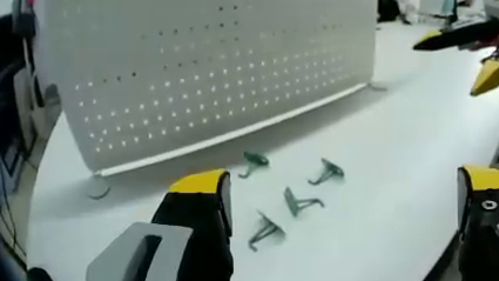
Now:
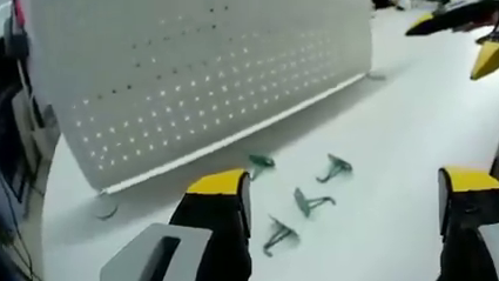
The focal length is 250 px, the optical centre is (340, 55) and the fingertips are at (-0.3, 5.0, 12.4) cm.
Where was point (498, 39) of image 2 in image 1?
out of view
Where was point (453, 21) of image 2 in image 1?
[460, 39]
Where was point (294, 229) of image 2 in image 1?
[281, 227]
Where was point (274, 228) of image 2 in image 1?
[262, 223]
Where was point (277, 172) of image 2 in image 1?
[271, 171]
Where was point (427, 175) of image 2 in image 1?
[426, 185]
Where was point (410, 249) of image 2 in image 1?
[403, 255]
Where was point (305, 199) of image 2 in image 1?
[295, 199]
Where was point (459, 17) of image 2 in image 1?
[466, 35]
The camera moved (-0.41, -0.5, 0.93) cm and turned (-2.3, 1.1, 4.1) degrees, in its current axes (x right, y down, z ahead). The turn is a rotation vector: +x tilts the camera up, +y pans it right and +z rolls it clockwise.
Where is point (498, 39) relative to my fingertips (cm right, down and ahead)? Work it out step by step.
Match in image 1: out of view, so can't triangulate
Depth ≈ 22.9 cm
Right of the camera ≈ 16.9 cm
Down from the camera ≈ -1.8 cm
From the fingertips = (right, down, depth) − fingertips = (16.9, -1.8, 22.9) − (-0.3, 5.0, 12.4) = (17.2, -6.8, 10.5) cm
Would closing now pinch that exact spot? no
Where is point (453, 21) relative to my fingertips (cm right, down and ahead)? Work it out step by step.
Match in image 1: (460, 39)
Lens distortion: too large to triangulate
Depth ≈ 31.5 cm
Right of the camera ≈ 15.4 cm
Down from the camera ≈ -4.6 cm
From the fingertips = (right, down, depth) − fingertips = (15.4, -4.6, 31.5) − (-0.3, 5.0, 12.4) = (15.7, -9.6, 19.1) cm
Would closing now pinch that exact spot? no
